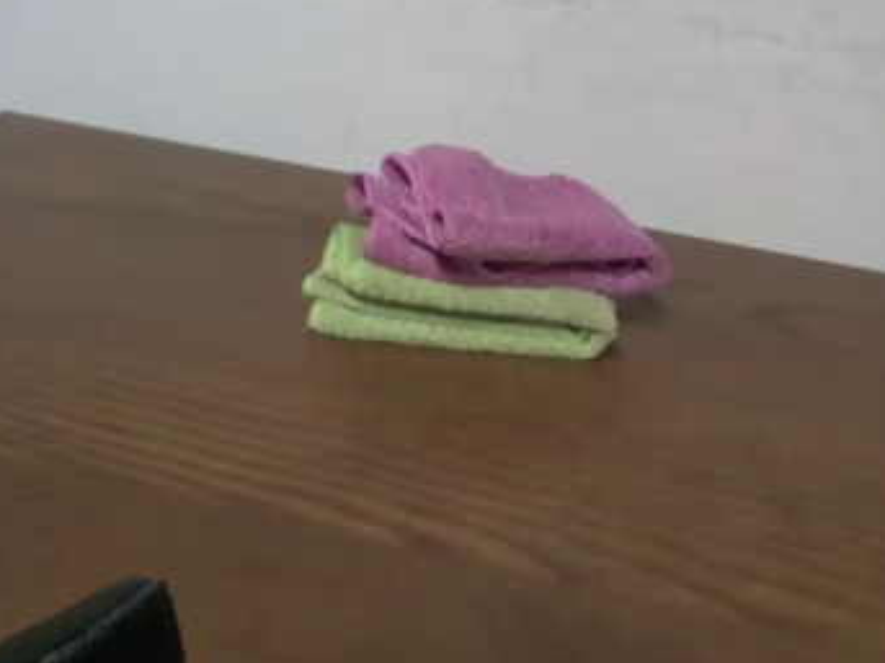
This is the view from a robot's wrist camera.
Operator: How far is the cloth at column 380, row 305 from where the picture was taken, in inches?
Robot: 17
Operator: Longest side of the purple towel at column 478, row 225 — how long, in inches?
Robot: 6
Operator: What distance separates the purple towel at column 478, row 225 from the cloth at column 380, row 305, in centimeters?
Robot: 7
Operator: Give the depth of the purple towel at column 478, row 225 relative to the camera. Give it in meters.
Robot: 0.42
